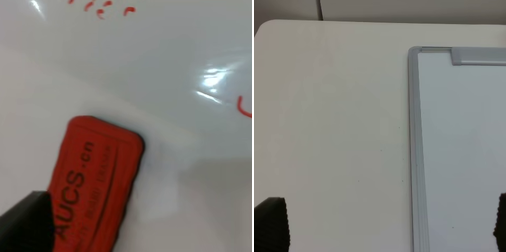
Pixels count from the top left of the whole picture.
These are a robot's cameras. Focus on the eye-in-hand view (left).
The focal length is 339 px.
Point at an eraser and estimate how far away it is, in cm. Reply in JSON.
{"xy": [90, 188], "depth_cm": 25.4}
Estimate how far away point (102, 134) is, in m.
0.26
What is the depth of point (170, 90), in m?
0.27
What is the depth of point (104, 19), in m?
0.28
